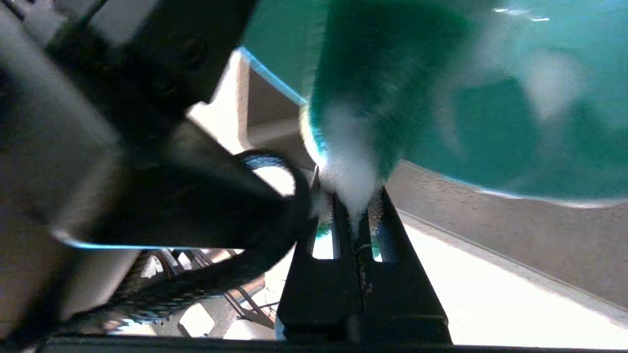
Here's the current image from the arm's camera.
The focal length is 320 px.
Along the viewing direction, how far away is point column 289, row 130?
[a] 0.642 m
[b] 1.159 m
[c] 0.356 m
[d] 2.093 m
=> c
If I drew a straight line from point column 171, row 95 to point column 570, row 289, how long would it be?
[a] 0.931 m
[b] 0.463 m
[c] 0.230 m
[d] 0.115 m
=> c
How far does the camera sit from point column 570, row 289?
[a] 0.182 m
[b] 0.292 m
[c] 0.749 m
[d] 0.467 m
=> a
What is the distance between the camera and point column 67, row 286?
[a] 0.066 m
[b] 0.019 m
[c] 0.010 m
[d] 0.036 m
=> a
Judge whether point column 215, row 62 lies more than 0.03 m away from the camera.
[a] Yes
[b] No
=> a
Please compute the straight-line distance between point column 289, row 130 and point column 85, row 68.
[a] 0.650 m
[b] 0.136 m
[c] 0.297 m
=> c
